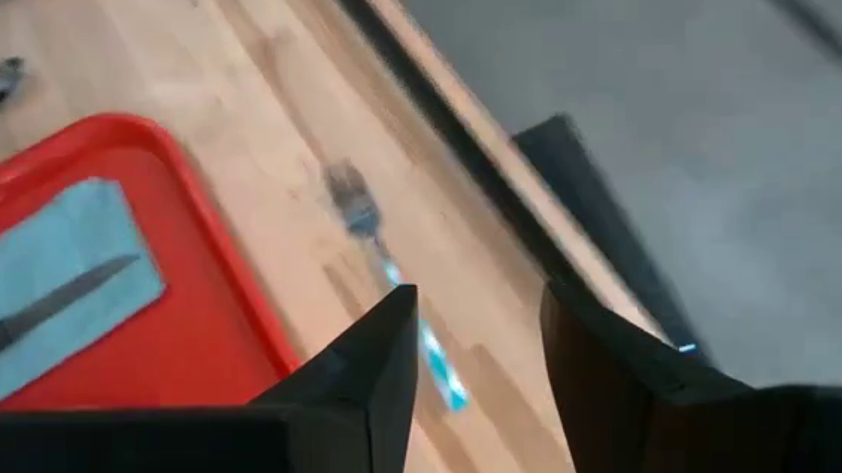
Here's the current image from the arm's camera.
Q1. Suppose a toy car drives from the tray at <199, 352> straight to the photo's right side. Does it have to cross the middle of the photo?
A1. yes

Q2. If I flick the soft blue cloth at <82, 232> sideways toward whichever left-or-right border of the image is farthest, does it go left or right?
A2. right

Q3. Would cropping away the right half of this picture keep the soft blue cloth at <82, 232> in view?
A3. yes

Q4. If the tray at <199, 352> were pushed a little toward the left edge of the frame, would it get farther from the centre?
A4. yes

